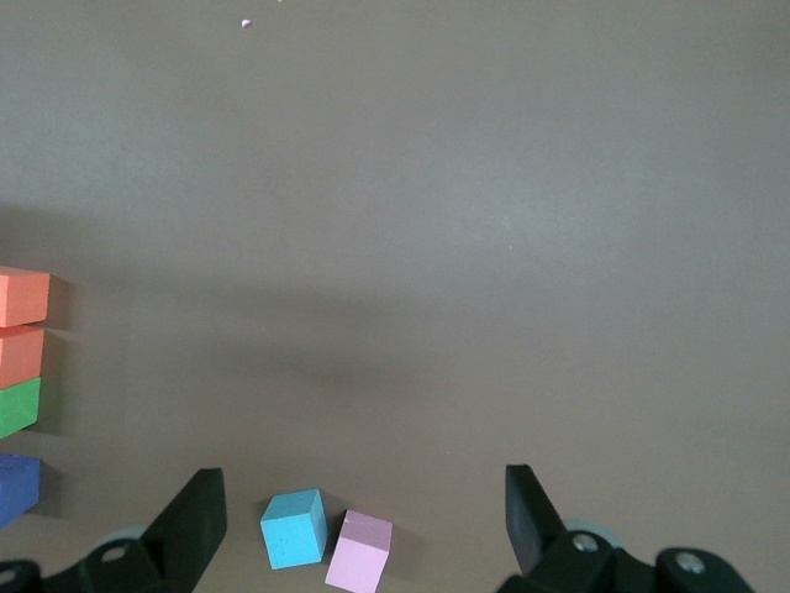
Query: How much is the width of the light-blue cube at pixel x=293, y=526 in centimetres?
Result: Approximately 7.5 cm
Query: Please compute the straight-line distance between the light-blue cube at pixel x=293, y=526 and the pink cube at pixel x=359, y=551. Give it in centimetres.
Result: Approximately 8.1 cm
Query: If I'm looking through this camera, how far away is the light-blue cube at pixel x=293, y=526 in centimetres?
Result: Approximately 54.5 cm
